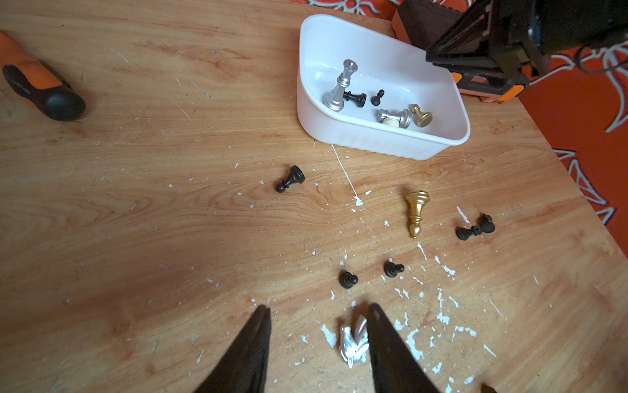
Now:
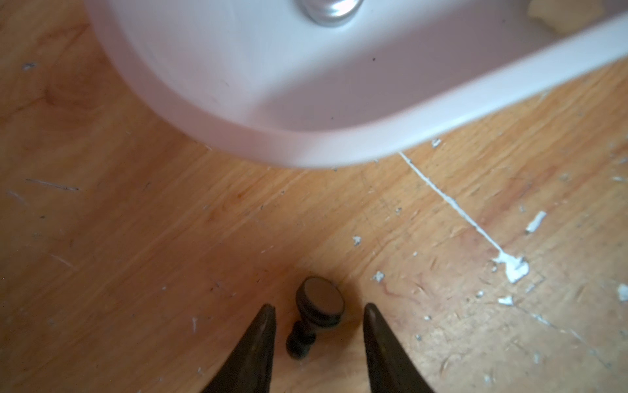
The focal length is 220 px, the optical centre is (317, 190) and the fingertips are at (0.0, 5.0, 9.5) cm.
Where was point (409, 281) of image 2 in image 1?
[326, 190]
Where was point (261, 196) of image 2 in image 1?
[286, 140]
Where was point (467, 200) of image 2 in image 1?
[351, 177]
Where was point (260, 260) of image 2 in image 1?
[276, 158]
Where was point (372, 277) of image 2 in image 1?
[314, 183]
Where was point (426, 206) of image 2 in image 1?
[339, 172]
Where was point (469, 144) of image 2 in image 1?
[357, 162]
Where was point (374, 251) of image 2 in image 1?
[317, 176]
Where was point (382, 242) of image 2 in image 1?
[321, 175]
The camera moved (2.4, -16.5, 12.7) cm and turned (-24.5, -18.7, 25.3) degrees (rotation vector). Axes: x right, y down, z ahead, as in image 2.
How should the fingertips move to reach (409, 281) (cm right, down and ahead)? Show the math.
Same point in image 1: (326, 190)
Lens distortion: small
With the camera's turn undone = (326, 190) rotated by (24.5, 18.7, -25.3) degrees = (381, 66)
Disparity in y = 66 - 281 = -215 px
Pixels from centre = 66 - 190 = -124 px
Depth = (focal length × move down - pixels from centre × move ahead) / disparity = (220 × (-16.5) - (-124) × 12.7) / (-215) = (-3630 - (-1574.8)) / (-215) = -2055.2 / (-215) = 9.6 cm
Right of the camera ≈ 4.0 cm
Down from the camera ≈ 3.7 cm
Offset = (right, down, depth) - fingertips = (4.0, 3.7, 9.6) - (0.0, 5.0, 9.5) = (4.0, -1.3, 0.1) cm
Between the fingers? maybe
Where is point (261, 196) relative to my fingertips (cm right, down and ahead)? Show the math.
Same point in image 1: (286, 140)
Lens distortion: small
With the camera's turn undone = (286, 140) rotated by (24.5, 18.7, -25.3) degrees = (312, 33)
Disparity in y = 33 - 196 = -163 px
Pixels from centre = 33 - 190 = -157 px
Depth = (focal length × move down - pixels from centre × move ahead) / disparity = (220 × (-16.5) - (-157) × 12.7) / (-163) = (-3630 - (-1993.9)) / (-163) = -1636.1 / (-163) = 10.0 cm
Right of the camera = (x - centre x) × depth / focal length = (261 - 317) × 10.0 / 220 = -2.5 cm
Down from the camera = (y - centre y) × depth / focal length = (196 - 190) × 10.0 / 220 = 0.3 cm
Offset = (right, down, depth) - fingertips = (-2.5, 0.3, 10.0) - (0.0, 5.0, 9.5) = (-2.5, -4.7, 0.5) cm
Between the fingers? no
